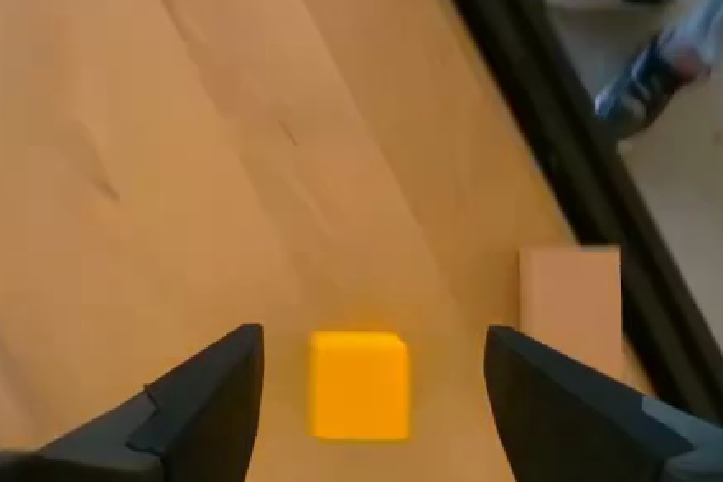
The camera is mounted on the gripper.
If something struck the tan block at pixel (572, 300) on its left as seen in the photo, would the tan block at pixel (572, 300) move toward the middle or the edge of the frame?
The edge.
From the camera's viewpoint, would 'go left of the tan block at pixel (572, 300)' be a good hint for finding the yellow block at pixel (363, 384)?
Yes.
